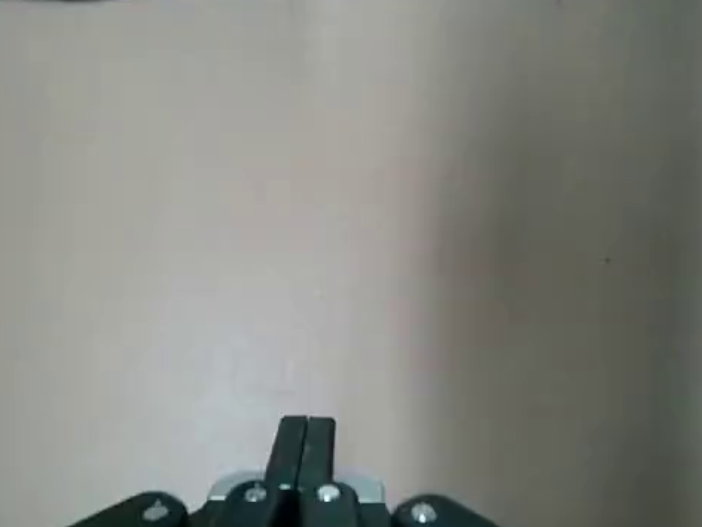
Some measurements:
The distance from the camera to the surface at x=299, y=450 is 0.130 m.
Judging by eye, the surface at x=662, y=474 is 0.605 m from the camera.
Seen from the camera, the surface at x=113, y=302 lies at a depth of 0.610 m.
